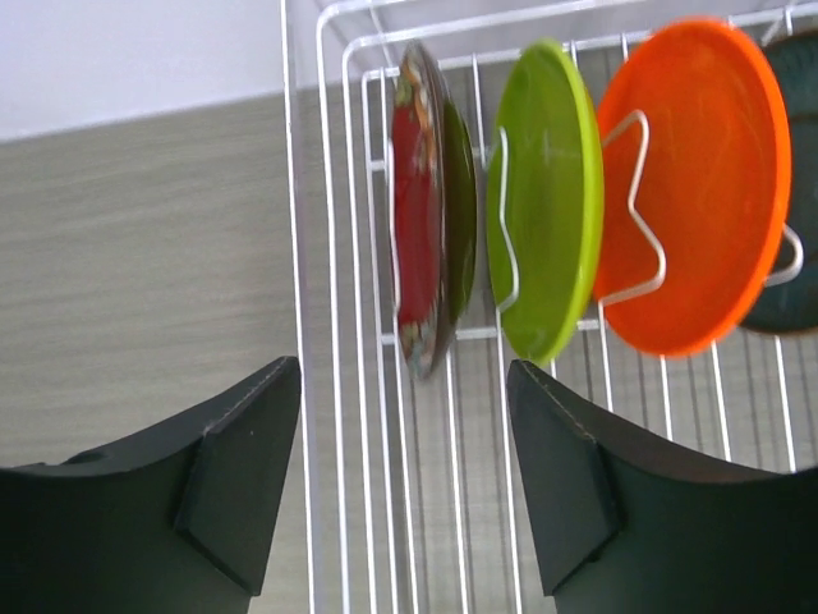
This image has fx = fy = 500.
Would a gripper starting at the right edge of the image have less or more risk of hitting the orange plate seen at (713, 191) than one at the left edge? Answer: more
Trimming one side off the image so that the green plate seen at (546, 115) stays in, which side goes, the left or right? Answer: left
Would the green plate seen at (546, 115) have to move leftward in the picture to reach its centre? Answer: yes
